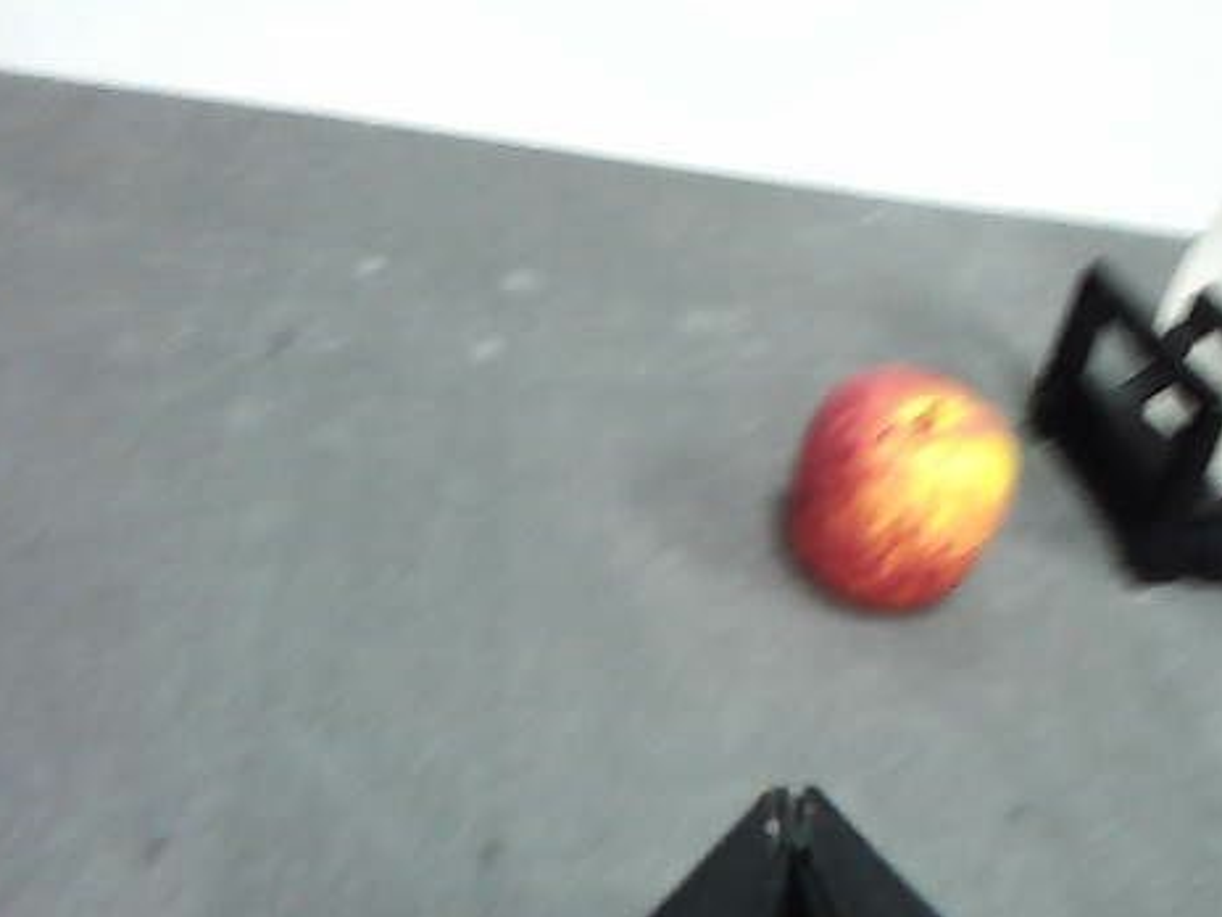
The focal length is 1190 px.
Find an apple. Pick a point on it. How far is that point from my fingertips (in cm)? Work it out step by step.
Where the fingertips would meet: at (790, 828), depth ≈ 13.3 cm
Apple: at (904, 486), depth ≈ 36.6 cm
Ahead = object depth - fingertip depth = 36.6 - 13.3 = 23.3 cm
Right of the fingertips ≈ 3.5 cm
Down from the fingertips ≈ -5.8 cm
Straight-line distance = sqrt(ahead^2 + right^2 + down^2) = sqrt(23.3^2 + 3.5^2 + (-5.8)^2) = 24.3 cm
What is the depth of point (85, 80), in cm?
62.9
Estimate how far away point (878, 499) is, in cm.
36.7
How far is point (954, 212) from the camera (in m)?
0.780
